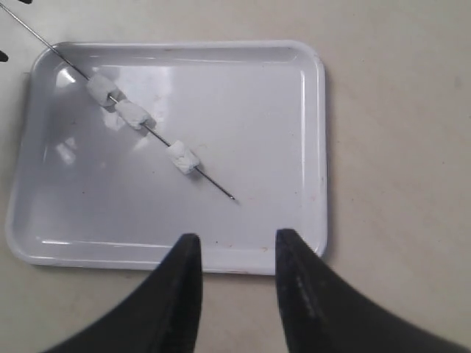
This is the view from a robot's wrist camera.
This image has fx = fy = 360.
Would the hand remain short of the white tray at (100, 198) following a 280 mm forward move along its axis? no
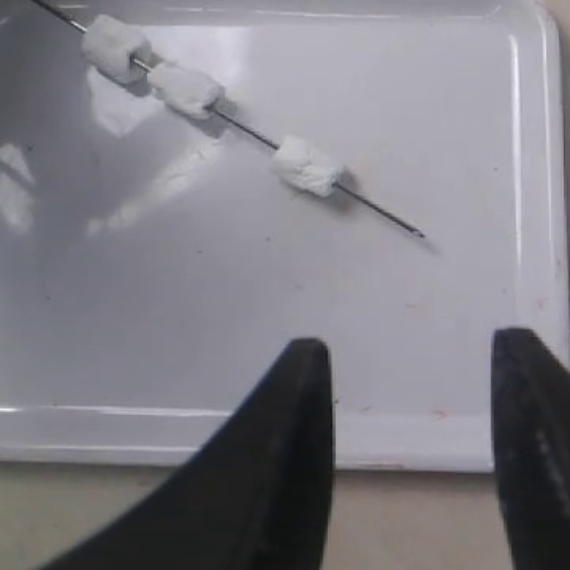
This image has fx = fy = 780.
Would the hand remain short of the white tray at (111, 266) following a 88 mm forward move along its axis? yes
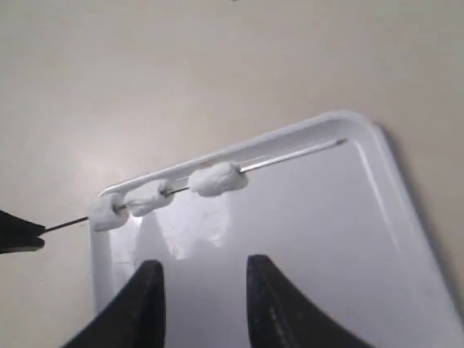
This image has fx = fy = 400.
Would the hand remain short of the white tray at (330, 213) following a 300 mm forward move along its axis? no
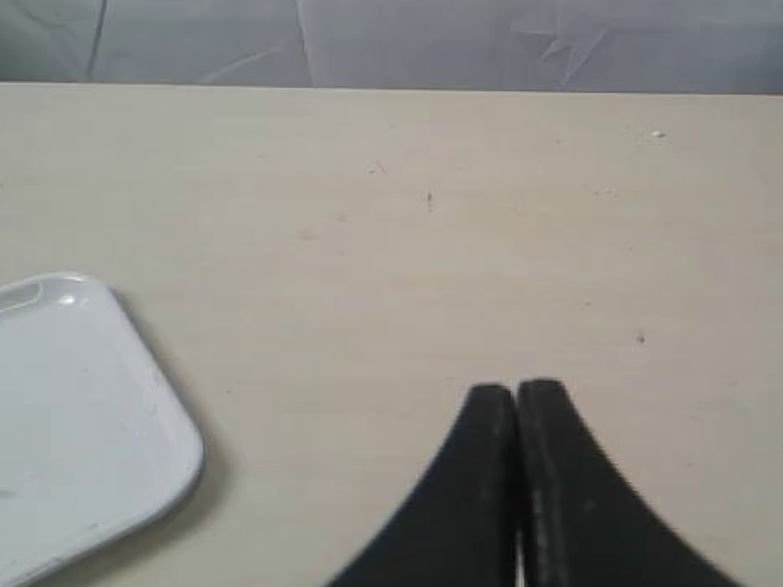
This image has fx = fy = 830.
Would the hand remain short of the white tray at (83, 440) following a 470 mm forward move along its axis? no
